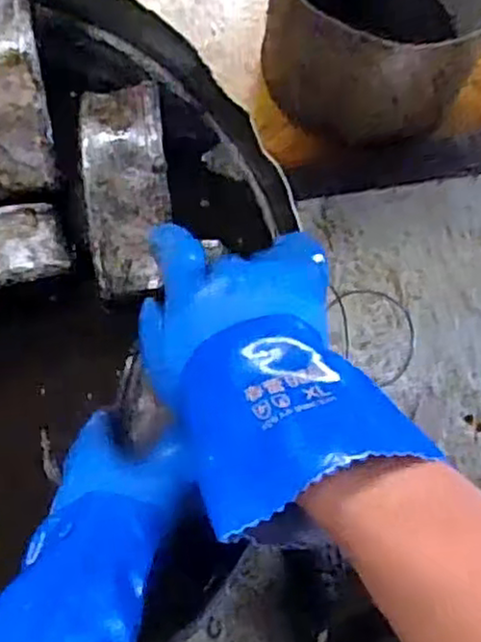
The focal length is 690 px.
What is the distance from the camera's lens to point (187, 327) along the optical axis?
39.8cm

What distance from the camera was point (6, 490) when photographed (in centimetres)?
64.8

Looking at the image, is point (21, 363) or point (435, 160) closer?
point (21, 363)

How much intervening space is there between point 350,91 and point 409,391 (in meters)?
0.357

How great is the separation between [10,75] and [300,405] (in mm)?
349

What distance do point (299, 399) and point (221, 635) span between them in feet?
1.779

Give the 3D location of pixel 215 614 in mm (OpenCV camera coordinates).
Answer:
(-29, 346, 772)

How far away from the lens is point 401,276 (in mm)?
933

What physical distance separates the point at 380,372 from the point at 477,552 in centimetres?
62.7

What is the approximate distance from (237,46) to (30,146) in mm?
593

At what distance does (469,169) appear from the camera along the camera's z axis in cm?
96.7

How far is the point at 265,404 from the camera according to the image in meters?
0.332

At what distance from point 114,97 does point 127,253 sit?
0.119m

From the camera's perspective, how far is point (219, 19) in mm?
1051

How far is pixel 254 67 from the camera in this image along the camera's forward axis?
1035 mm

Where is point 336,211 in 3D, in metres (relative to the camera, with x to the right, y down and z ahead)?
(0.116, -0.130, 0.927)

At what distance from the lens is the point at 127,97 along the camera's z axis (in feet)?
1.751

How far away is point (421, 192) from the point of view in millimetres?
951

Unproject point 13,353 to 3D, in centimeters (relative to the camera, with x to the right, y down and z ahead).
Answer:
(-22.1, 3.2, 65.8)
